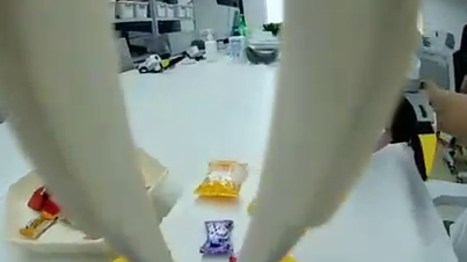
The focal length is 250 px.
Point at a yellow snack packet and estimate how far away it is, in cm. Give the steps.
Pixel: (221, 179)
Opposite edges: (206, 174), (240, 188)
Size in the image = √((240 − 206)² + (188 − 174)²) = 37 px
True size ≈ 4.1 cm
Depth = focal length × true size ÷ size in the image = 250 × 4.1 ÷ 37 = 27.7 cm
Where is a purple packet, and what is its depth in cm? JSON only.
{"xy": [216, 237], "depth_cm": 19.8}
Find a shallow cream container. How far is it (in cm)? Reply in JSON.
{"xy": [20, 212], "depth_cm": 22.4}
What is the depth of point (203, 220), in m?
0.230
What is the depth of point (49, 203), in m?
0.238
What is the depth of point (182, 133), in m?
0.427
